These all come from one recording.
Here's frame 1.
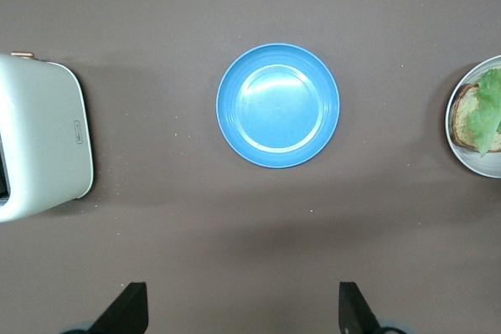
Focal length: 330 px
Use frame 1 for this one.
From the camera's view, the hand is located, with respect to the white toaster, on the right.
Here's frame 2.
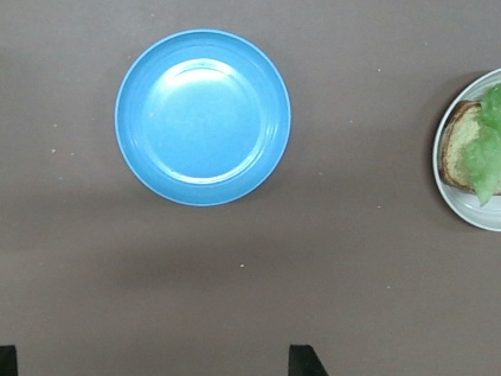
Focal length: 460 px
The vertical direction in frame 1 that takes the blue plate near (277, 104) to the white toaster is down.
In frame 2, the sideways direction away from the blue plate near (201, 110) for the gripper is left.
